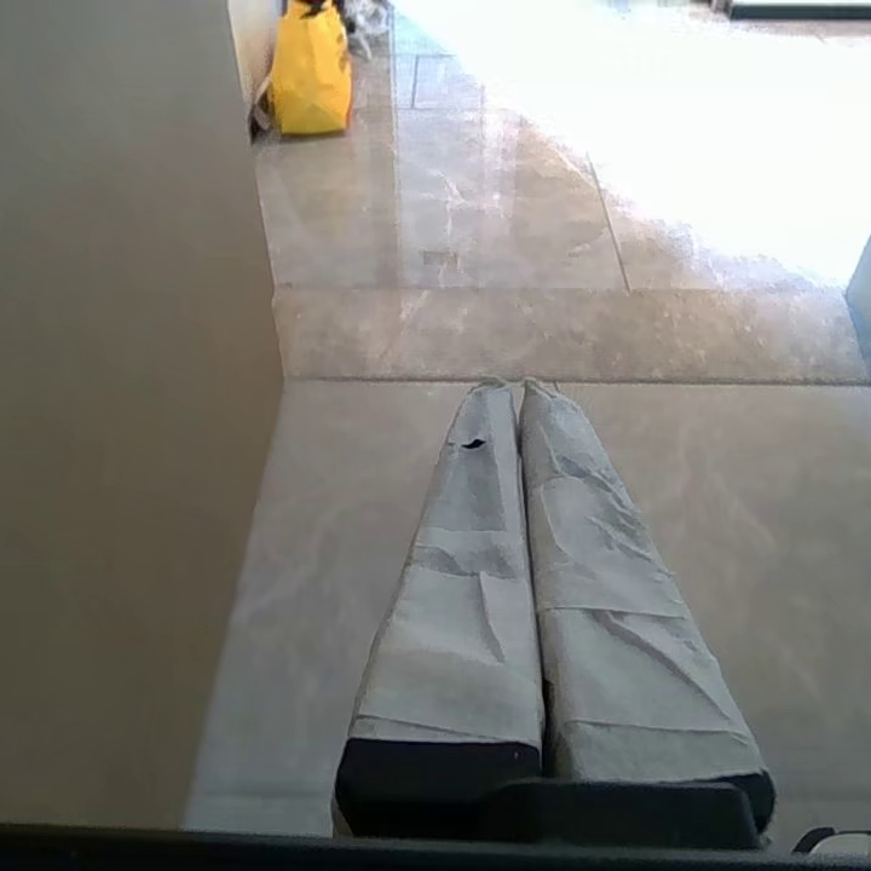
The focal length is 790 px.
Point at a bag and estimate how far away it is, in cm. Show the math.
Position in the image: (312, 68)
Endpoints: (271, 67), (351, 67)
Size in pixels = 351 - 271 = 80 px
Real size ~ 18.4 cm
Depth = focal length * real size / size in pixels = 790 * 18.4 / 80 = 181.7 cm
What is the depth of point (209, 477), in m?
0.803
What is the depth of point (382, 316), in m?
1.310
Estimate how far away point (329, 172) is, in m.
1.705
